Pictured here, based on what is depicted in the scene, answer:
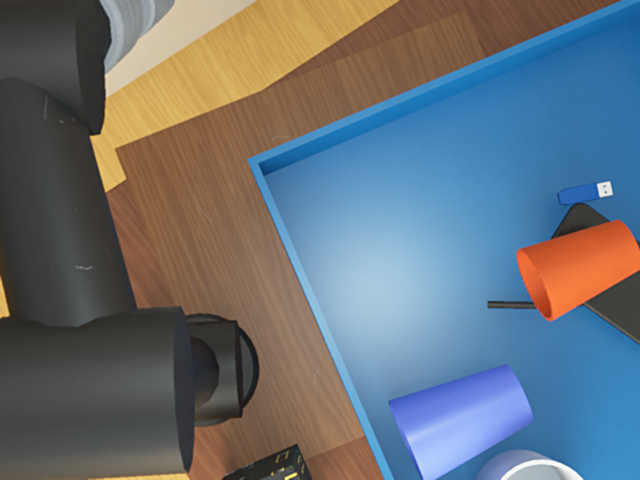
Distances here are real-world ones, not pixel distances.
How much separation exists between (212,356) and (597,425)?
1.262 ft

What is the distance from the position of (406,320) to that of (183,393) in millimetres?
514

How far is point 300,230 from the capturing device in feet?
3.261

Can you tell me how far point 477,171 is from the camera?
1.000 m

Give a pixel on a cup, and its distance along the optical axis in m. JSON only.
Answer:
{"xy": [577, 266], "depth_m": 0.892}

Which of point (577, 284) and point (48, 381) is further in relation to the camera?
point (577, 284)

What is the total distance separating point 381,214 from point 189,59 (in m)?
0.896

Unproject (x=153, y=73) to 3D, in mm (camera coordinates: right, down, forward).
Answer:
(-275, -275, 1801)

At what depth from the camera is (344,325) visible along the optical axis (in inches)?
38.79

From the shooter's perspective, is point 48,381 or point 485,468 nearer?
point 48,381

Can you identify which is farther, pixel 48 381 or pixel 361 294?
pixel 361 294

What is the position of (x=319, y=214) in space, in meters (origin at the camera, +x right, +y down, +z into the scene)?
(0.000, -0.023, 0.996)

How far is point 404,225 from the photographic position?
99.5 centimetres

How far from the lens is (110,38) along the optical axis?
0.619 meters

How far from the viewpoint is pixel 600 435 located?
0.976 metres

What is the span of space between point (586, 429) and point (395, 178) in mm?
283

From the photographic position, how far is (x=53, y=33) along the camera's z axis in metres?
0.526

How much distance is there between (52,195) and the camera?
0.504m
